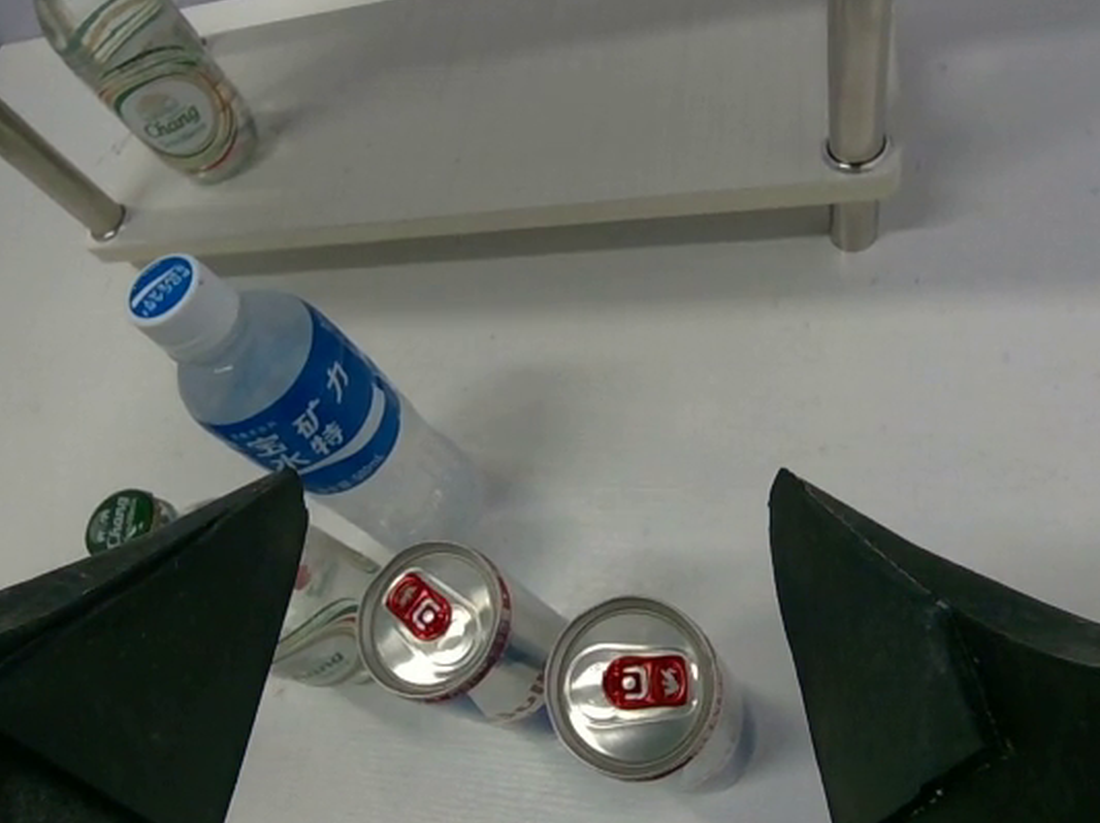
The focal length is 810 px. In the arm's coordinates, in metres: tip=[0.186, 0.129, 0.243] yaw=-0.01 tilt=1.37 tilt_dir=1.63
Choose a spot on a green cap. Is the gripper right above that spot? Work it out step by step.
Green cap: pixel (124, 514)
Going straight down, the gripper lands at: (658, 624)
Gap right in the picture ≈ -0.175 m
Gap up in the picture ≈ 0.038 m
Picture right, in the arm's axes = (cos(yaw), sin(yaw)) = (cos(-0.01), sin(-0.01)) = (1.000, -0.010)
Picture up, in the arm's axes = (-sin(yaw), cos(yaw)) = (0.010, 1.000)
Move = gap right × picture right + gap up × picture up = -0.175 × (1.000, -0.010) + 0.038 × (0.010, 1.000) = (-0.175, 0.040) m
New position = tip + move = (0.186, 0.129) + (-0.175, 0.040) = (0.011, 0.169) m
Distance to move = √((-0.175)² + 0.040²) = 0.180 m
Lined up (within 0.02 m)? 0.180 ≥ 0.02, so no
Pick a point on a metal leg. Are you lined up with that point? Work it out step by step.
Metal leg: pixel (863, 64)
Going straight down, the gripper lands at: (658, 624)
Gap right in the picture ≈ 0.094 m
Gap up in the picture ≈ 0.224 m
Picture right, in the arm's axes = (cos(yaw), sin(yaw)) = (cos(-0.01), sin(-0.01)) = (1.000, -0.010)
Picture up, in the arm's axes = (-sin(yaw), cos(yaw)) = (0.010, 1.000)
Move = gap right × picture right + gap up × picture up = 0.094 × (1.000, -0.010) + 0.224 × (0.010, 1.000) = (0.096, 0.223) m
New position = tip + move = (0.186, 0.129) + (0.096, 0.223) = (0.282, 0.352) m
Distance to move = √(0.096² + 0.223²) = 0.243 m
Lined up (within 0.02 m)? 0.243 ≥ 0.02, so no
